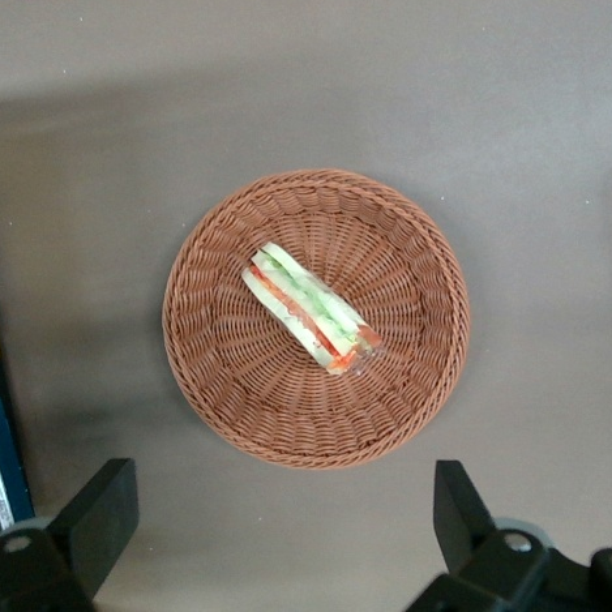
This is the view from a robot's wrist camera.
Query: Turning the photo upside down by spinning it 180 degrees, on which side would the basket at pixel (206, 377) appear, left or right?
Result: right
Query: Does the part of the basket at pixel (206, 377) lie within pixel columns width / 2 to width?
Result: no
